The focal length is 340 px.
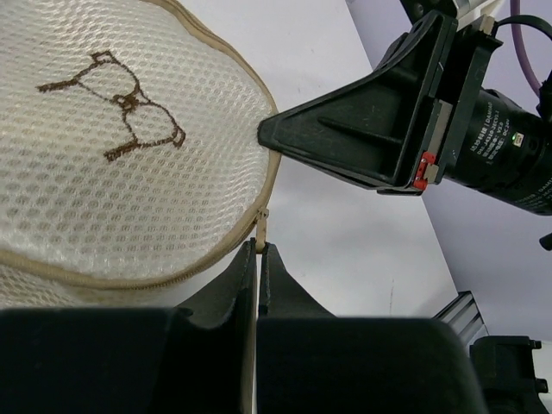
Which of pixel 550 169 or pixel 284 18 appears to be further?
pixel 284 18

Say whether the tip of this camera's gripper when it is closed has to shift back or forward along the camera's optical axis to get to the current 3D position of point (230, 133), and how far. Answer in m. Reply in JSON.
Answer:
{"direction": "forward", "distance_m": 0.024}

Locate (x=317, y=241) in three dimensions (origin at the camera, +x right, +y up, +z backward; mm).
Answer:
(55, -41, -432)

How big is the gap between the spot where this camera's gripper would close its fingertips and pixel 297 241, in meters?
0.26

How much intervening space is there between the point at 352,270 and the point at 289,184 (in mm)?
147

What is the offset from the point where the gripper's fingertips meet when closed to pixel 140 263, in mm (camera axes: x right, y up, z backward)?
(-47, -4, 18)

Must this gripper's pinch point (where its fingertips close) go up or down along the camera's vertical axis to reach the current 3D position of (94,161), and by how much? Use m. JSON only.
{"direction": "up", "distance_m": 0.036}

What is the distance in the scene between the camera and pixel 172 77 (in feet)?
0.53

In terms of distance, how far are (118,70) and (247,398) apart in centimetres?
14.2

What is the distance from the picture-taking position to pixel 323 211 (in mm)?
459

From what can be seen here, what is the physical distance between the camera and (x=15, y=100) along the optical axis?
12.4cm

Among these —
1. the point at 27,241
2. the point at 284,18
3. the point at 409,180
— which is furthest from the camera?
the point at 284,18

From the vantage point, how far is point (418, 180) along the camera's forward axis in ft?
0.58

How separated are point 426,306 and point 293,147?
0.49m

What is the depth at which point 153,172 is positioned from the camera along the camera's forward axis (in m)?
0.14

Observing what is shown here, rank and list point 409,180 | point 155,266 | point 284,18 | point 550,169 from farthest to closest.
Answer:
point 284,18
point 550,169
point 409,180
point 155,266

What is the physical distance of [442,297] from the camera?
0.61m

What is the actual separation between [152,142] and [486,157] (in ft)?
0.60

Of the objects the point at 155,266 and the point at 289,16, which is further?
the point at 289,16

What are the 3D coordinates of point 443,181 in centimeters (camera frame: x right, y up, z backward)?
(35.2, 5.8, -69.8)

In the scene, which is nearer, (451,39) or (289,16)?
(451,39)

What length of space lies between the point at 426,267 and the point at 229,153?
1.781ft

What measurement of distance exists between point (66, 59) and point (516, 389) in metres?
0.48

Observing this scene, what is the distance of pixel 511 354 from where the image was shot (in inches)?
15.15

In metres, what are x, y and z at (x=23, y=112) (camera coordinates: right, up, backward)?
(-0.093, 0.036, -0.123)

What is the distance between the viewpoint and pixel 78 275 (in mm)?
119

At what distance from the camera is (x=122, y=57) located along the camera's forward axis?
0.15 meters
